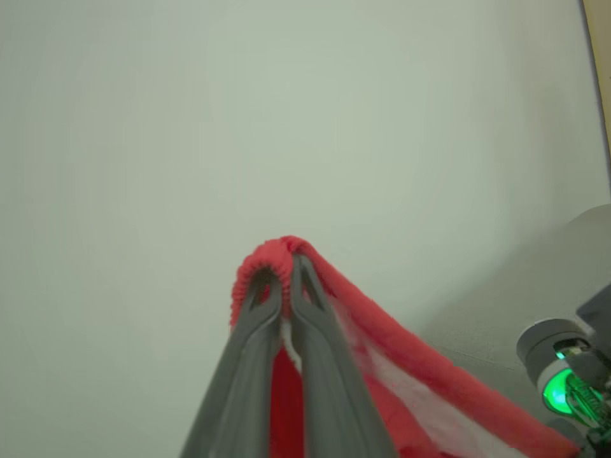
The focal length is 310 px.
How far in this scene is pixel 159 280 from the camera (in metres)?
0.641

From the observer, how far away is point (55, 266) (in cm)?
56.5

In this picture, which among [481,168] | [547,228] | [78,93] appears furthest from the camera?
[547,228]

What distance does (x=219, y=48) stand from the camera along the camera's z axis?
2.235 feet

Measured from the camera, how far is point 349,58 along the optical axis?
80.6 centimetres

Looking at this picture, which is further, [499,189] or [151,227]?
[499,189]

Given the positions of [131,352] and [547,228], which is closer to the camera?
[131,352]

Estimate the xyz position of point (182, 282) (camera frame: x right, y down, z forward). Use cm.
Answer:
(-26.9, 11.8, 65.9)

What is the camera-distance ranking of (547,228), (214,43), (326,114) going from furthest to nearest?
1. (547,228)
2. (326,114)
3. (214,43)

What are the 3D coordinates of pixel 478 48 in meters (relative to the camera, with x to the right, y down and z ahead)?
(0.532, -0.556, 0.974)

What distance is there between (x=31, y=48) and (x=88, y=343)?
55.1 cm

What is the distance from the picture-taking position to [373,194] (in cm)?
84.5

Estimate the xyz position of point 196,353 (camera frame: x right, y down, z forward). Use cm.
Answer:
(-24.4, 27.9, 66.8)

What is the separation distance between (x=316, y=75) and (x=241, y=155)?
0.915ft

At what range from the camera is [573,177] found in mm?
1182

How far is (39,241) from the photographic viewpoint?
554 mm

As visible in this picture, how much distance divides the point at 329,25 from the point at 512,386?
0.864 meters

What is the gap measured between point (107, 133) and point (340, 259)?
0.593m

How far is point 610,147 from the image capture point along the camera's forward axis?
1.254 metres

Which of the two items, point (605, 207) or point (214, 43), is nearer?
point (214, 43)

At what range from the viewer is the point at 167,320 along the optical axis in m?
0.644

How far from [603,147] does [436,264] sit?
0.972 meters

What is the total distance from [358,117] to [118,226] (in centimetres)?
62.8
